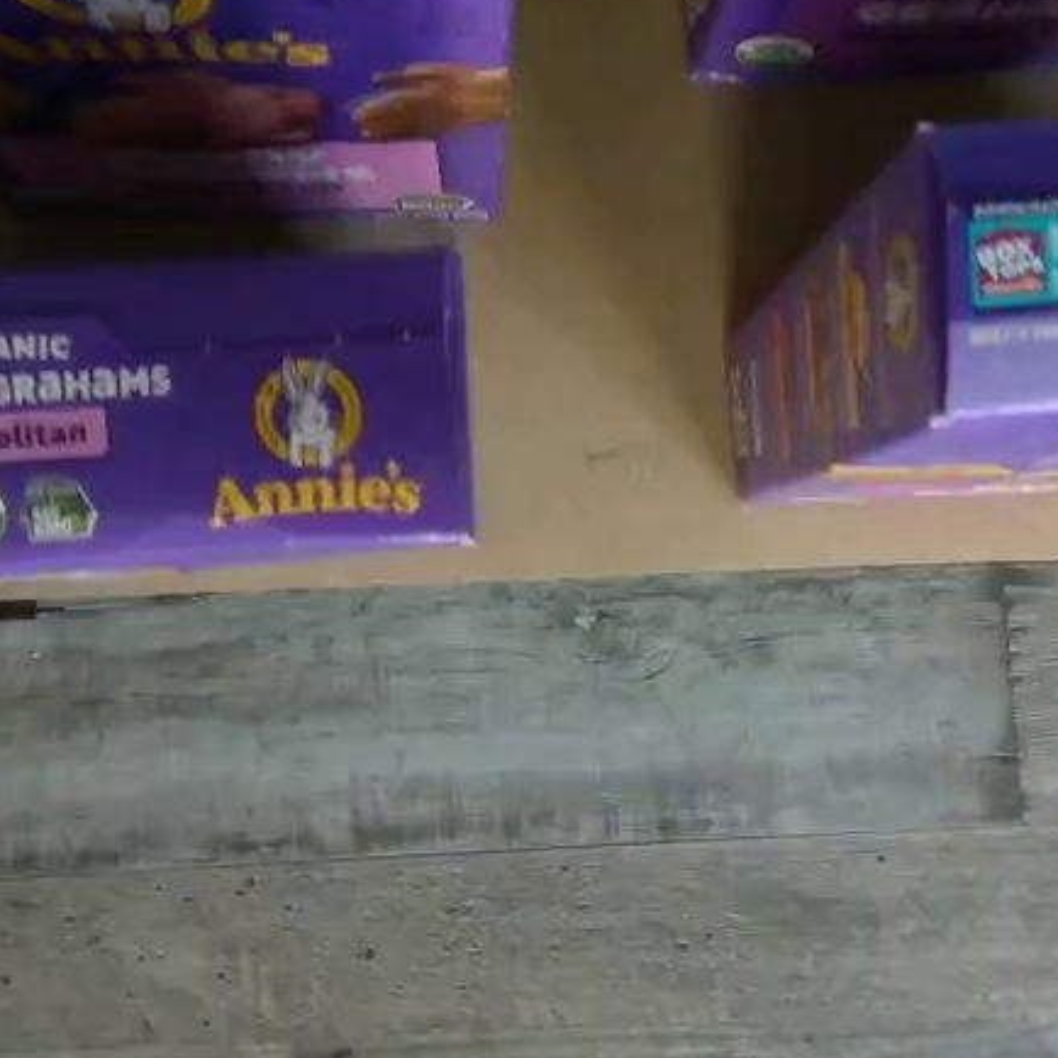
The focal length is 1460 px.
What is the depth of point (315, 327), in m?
0.22
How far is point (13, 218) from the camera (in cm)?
42.0
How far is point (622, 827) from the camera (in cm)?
48.2
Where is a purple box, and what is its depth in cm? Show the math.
Pixel: (213, 413)
Endpoints: (67, 274), (80, 571)
Size in pixels = sqrt((80 - 67)**2 + (571 - 274)**2) = 297 px
True size ~ 4.4 cm
Depth = focal length * true size / size in pixels = 1460 * 4.4 / 297 = 21.6 cm
